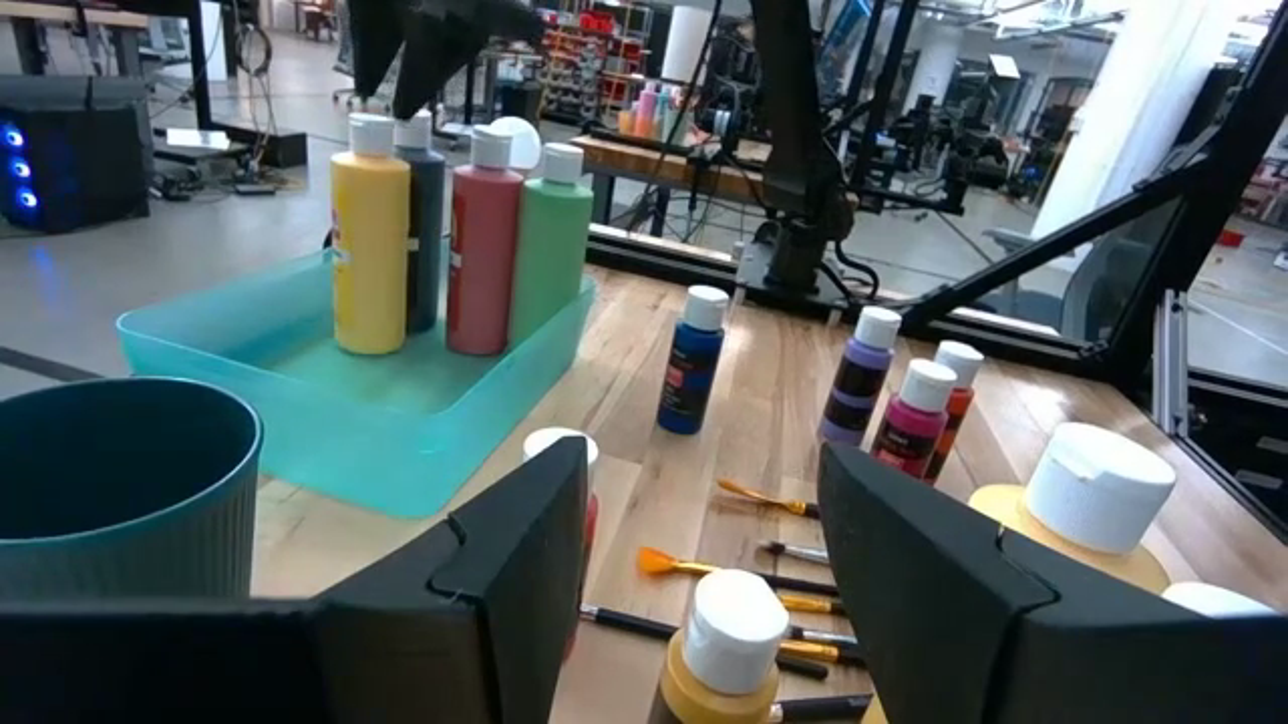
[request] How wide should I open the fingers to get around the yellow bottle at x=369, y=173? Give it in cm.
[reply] 5 centimetres
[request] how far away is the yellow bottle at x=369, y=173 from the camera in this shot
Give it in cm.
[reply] 42 centimetres
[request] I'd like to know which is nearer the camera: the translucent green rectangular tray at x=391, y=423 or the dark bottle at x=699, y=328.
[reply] the translucent green rectangular tray
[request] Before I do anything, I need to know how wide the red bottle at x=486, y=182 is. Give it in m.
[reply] 0.05 metres
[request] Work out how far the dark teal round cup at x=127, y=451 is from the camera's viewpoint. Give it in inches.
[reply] 9 inches
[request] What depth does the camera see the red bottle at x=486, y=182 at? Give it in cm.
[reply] 45 centimetres
